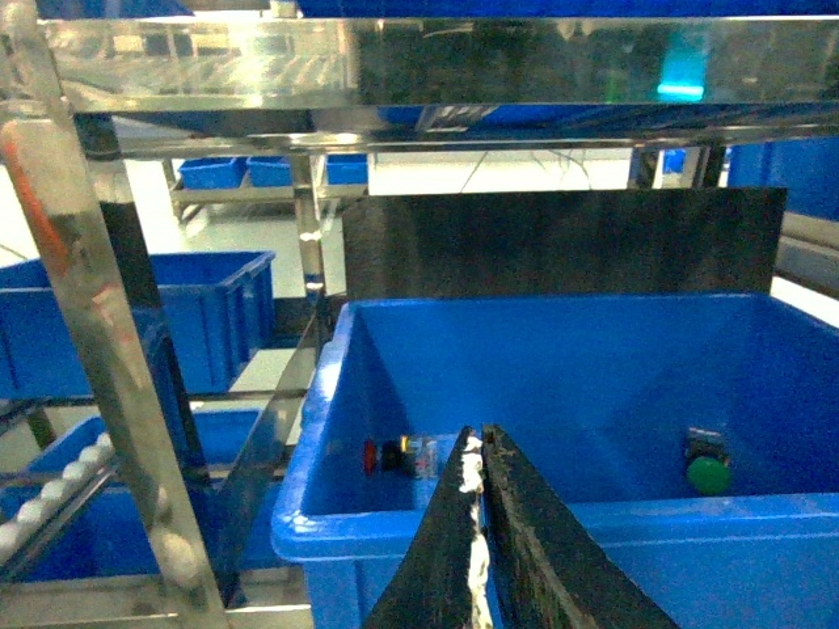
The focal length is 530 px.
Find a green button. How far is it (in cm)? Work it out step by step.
Location: (708, 465)
Endpoints: (695, 489), (721, 463)
Span in pixels = sqrt((721 - 695)^2 + (489 - 463)^2) = 37 px
Physical span ≈ 3.6 cm
Distance from the camera = focal length * physical span / span in pixels = 530 * 3.6 / 37 = 51.6 cm
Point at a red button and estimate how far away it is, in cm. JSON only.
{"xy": [371, 456], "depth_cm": 53.8}
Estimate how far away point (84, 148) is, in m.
0.243
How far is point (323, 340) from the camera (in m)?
1.029
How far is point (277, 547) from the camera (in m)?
0.254
